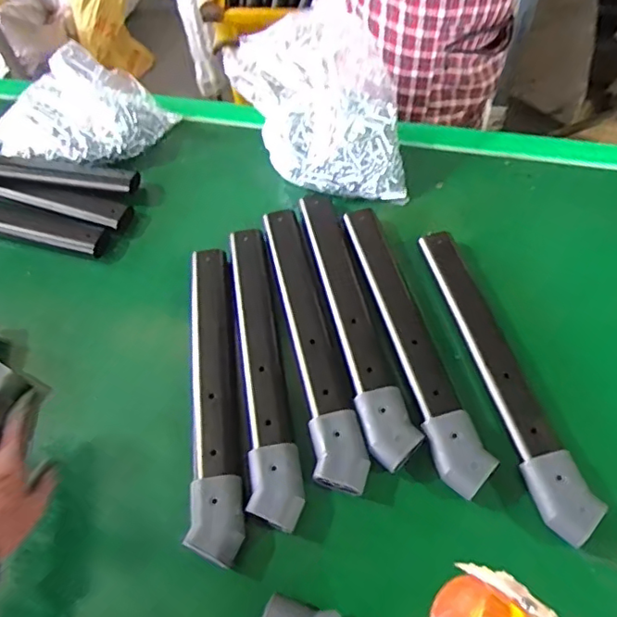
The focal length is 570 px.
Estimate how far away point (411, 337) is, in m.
0.649
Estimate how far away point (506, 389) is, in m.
0.621
